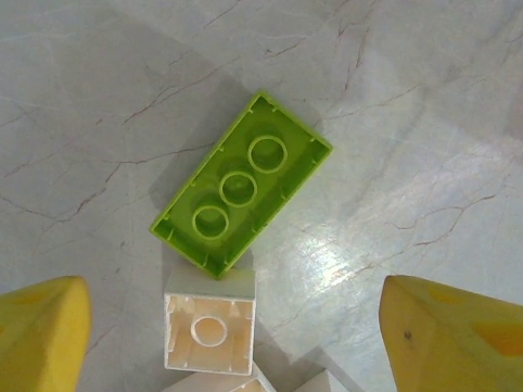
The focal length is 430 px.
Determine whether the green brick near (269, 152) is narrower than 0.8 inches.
no
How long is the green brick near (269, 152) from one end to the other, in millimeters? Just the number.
62
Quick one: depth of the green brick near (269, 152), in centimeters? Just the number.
14.6
